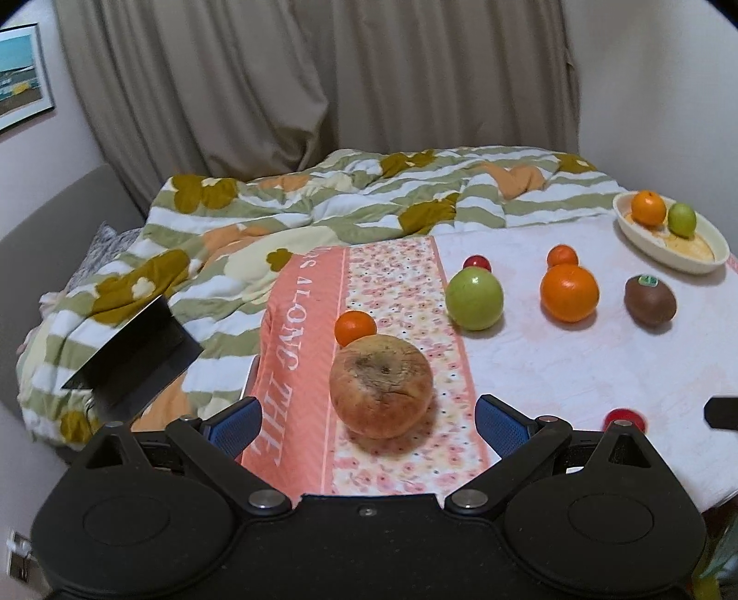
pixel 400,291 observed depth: 363 millimetres
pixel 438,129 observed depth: 1325 millimetres
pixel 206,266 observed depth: 832 millimetres
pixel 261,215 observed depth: 964 millimetres
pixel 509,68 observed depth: 1107 millimetres
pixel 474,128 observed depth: 1315 millimetres
